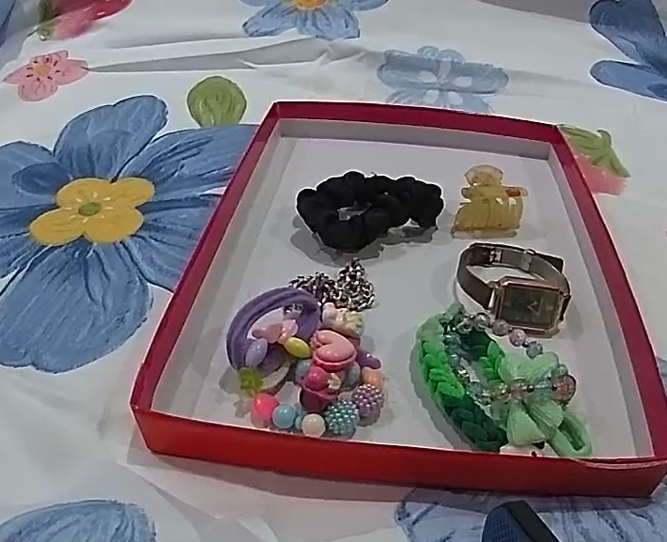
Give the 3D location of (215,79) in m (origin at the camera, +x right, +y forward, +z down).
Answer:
(-0.097, 0.478, -0.169)

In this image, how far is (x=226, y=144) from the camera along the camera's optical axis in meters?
0.41

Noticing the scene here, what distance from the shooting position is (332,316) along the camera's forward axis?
0.841 ft

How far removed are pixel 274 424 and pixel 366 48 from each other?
0.38 metres

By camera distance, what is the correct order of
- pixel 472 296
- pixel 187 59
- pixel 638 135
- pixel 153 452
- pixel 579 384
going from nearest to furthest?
pixel 153 452, pixel 579 384, pixel 472 296, pixel 638 135, pixel 187 59

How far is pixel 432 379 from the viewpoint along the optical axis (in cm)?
23.4

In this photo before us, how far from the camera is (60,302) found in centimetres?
28.3

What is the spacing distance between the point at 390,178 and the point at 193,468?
9.45 inches

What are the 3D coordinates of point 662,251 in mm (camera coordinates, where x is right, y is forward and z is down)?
(207, 320, -18)

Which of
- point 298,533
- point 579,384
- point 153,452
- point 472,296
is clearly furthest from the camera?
point 472,296

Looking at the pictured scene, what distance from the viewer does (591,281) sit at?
30.1cm

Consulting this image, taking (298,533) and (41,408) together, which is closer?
(298,533)

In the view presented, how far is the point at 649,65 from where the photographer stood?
52.3 cm

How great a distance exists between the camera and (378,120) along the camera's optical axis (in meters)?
0.42

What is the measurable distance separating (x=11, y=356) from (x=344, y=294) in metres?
0.17

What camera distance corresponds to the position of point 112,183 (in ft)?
1.22

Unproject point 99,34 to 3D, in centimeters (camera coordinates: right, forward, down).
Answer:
(-22.7, 52.2, -24.9)

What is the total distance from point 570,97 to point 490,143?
0.12m

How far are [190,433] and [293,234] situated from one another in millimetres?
154

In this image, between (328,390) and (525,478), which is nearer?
(525,478)

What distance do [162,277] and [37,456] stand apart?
12.5 cm

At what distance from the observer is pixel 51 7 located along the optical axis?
21.48 inches
